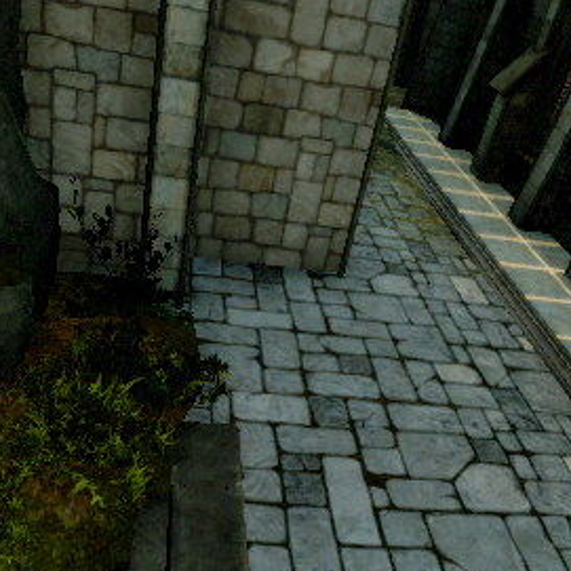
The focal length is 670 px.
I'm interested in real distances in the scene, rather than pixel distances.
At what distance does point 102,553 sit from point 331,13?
7031mm

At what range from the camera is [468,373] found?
29.5ft

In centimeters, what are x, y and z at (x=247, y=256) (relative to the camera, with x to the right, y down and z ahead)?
(-60, -44, 1060)

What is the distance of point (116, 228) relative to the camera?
9174 mm

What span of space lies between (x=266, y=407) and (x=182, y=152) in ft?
10.8

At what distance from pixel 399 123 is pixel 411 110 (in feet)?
5.48

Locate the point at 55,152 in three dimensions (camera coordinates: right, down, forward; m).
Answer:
(-2.93, -1.67, 8.66)

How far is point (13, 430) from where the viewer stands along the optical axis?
5.99 metres

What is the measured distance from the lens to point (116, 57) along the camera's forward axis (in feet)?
27.2

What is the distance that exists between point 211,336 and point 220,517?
2.98 m

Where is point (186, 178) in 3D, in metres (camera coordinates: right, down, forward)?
(-1.25, -1.33, 8.52)

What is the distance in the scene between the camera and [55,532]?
18.9 ft

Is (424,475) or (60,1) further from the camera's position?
(60,1)

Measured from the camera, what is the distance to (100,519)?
19.4 ft

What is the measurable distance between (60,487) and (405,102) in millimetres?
16898

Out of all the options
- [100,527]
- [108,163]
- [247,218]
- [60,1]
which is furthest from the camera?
[247,218]

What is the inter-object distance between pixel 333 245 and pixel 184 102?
3544mm

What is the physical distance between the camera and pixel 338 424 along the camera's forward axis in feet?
25.0

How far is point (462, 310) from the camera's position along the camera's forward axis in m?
10.6

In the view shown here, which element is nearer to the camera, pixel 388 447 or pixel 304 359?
pixel 388 447

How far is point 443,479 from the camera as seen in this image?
714 centimetres

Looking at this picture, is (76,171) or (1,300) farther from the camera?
(76,171)

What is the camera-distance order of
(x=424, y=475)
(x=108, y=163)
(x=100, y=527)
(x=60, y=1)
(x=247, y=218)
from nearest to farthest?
(x=100, y=527) < (x=424, y=475) < (x=60, y=1) < (x=108, y=163) < (x=247, y=218)
